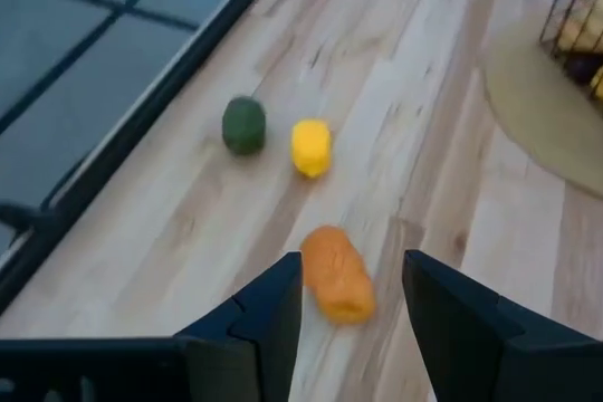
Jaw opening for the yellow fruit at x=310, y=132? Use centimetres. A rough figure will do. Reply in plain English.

Best guess: 4 cm.

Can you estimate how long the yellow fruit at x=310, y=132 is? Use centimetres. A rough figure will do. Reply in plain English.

My estimate is 6 cm.

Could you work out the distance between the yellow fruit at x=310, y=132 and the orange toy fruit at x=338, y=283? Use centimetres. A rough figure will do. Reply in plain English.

About 17 cm, straight-line.

